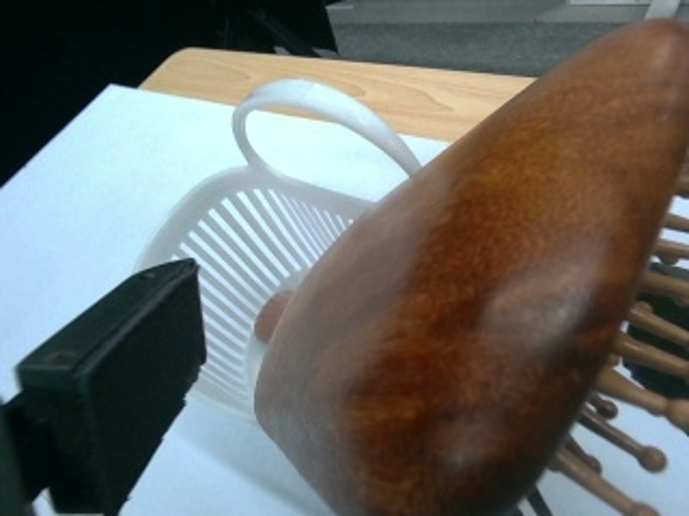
**Tell me how far into the scene the brush at pixel (496, 291) sits, measured from the camera.
A) 0.094 meters
B) 0.049 meters**
B

**What's the range from the camera to pixel (22, 97)?
A) 1.958 meters
B) 3.676 meters
C) 1.043 meters**
C

**Is the distance from the camera to pixel (358, 24) greater than the distance to the basket at pixel (246, 231)?
A) No
B) Yes**
B

**Pixel (334, 400) vs pixel (313, 99): is the first one nearer the camera?
A) Yes
B) No**
A

**Pick the farther one: pixel (207, 495) or pixel (332, 201).
A) pixel (207, 495)
B) pixel (332, 201)**
A

